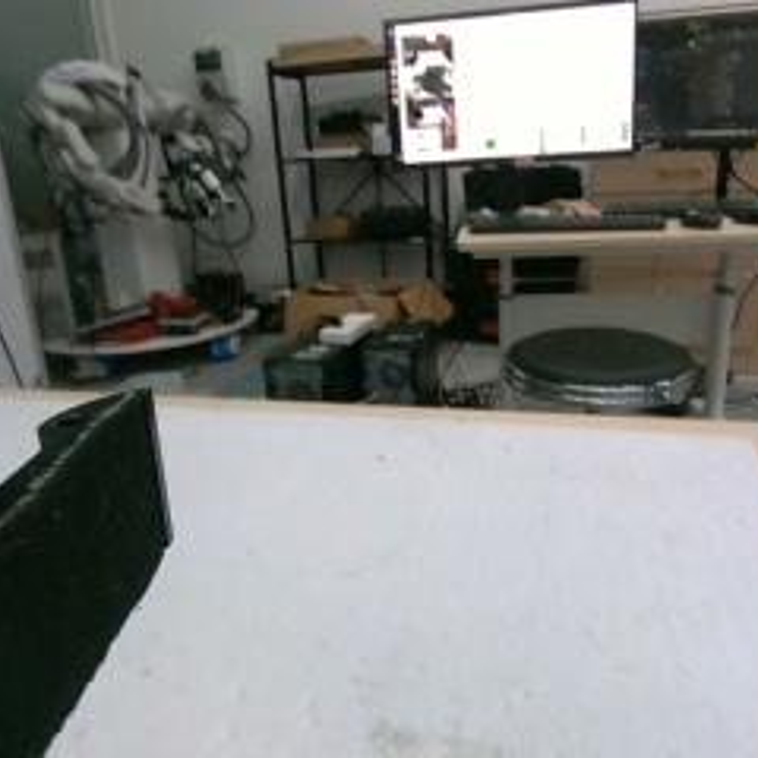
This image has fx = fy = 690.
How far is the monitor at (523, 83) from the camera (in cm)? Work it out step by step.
Real size: about 60.4 cm
Edges: (390, 92), (633, 76)
Size in the image = sqrt((633 - 390)^2 + (92 - 76)^2) = 244 px
Depth = focal length * real size / size in the image = 690 * 60.4 / 244 = 170.8 cm
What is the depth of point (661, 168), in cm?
242.4
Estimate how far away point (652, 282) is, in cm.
238.2
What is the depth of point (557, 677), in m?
0.258
